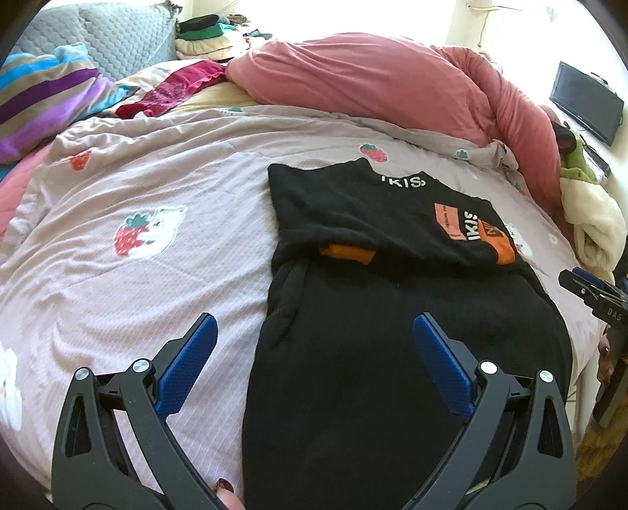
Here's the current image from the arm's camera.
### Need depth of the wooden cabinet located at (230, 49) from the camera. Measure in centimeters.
Not in this picture.

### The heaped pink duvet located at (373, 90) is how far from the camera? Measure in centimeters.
About 45.3 centimeters.

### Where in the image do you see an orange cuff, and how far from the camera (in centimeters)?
(345, 253), 22.1 centimeters

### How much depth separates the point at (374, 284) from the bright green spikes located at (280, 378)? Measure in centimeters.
Not in this picture.

